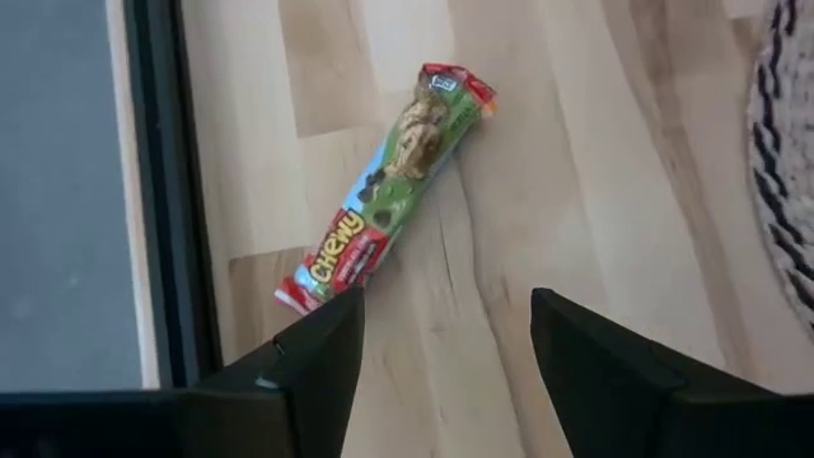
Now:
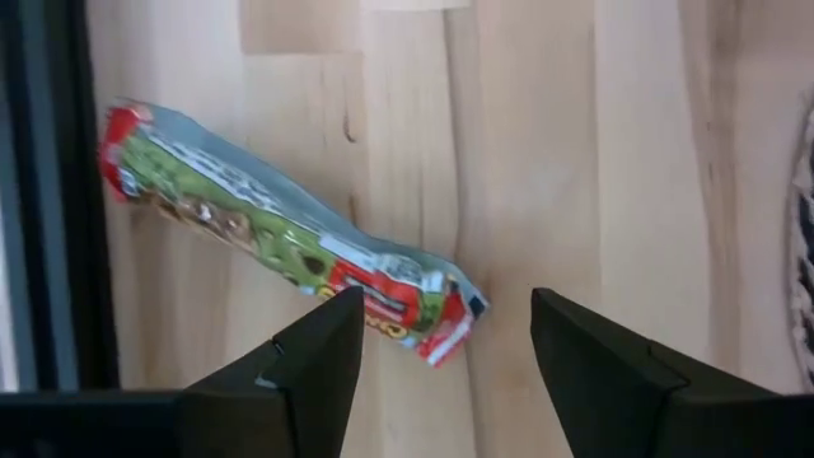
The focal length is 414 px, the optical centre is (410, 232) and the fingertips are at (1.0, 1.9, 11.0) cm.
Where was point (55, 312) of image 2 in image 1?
[183, 335]
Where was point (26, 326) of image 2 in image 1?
[165, 347]
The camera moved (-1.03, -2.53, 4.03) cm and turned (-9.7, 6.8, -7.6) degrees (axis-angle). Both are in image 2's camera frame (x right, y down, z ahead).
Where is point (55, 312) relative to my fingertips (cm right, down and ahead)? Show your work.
In image 1: (183, 335)
Lens distortion: small
Corrected for the turn = (183, 335) rotated by (9.7, -6.8, 7.6) degrees = (113, 232)
Disparity in y = 232 - 312 = -80 px
Pixels from centre = 232 - 232 = 0 px
Depth = (focal length * move down - pixels from centre * move ahead) / disparity = (414 * (-2.53) - 0 * 4.03) / (-80) = (-1047.42 - 0) / (-80) = -1047.42 / (-80) = 13.1 cm
Right of the camera ~ -11.4 cm
Down from the camera ~ 2.6 cm
From the fingertips = (right, down, depth) - fingertips = (-11.4, 2.6, 13.1) - (1.0, 1.9, 11.0) = (-12.4, 0.7, 2.1) cm
Would the fingertips close on that exact spot? no
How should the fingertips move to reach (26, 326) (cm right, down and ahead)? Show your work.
In image 1: (165, 347)
Lens distortion: small
Corrected for the turn = (165, 347) rotated by (9.7, -6.8, 7.6) degrees = (92, 243)
Disparity in y = 243 - 326 = -83 px
Pixels from centre = 243 - 232 = 11 px
Depth = (focal length * move down - pixels from centre * move ahead) / disparity = (414 * (-2.53) - 11 * 4.03) / (-83) = (-1047.42 - 44.33) / (-83) = -1091.75 / (-83) = 13.2 cm
Right of the camera ~ -12.5 cm
Down from the camera ~ 3.0 cm
From the fingertips = (right, down, depth) - fingertips = (-12.5, 3.0, 13.2) - (1.0, 1.9, 11.0) = (-13.5, 1.1, 2.2) cm
Would the fingertips close on that exact spot? no
